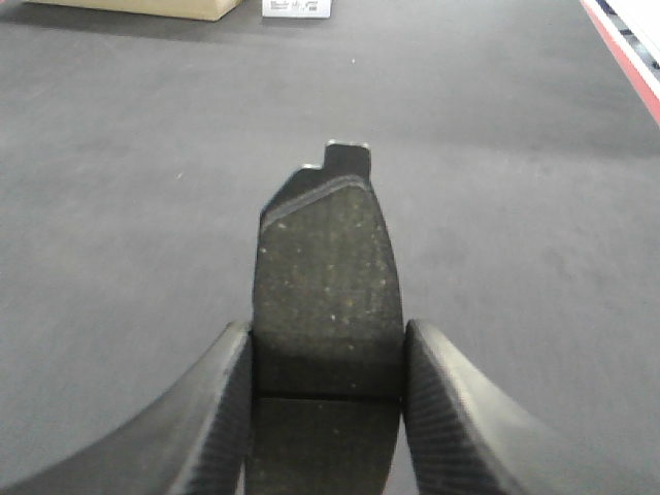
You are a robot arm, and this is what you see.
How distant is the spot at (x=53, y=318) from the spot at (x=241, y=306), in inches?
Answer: 6.2
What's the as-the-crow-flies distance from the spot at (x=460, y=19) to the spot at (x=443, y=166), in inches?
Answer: 22.2
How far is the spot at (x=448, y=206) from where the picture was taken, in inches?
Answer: 21.8
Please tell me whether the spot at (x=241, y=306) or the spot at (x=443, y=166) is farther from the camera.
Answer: spot at (x=443, y=166)
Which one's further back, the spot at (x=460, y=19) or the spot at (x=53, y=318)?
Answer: spot at (x=460, y=19)
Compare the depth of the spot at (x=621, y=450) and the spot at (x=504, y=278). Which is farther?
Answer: spot at (x=504, y=278)
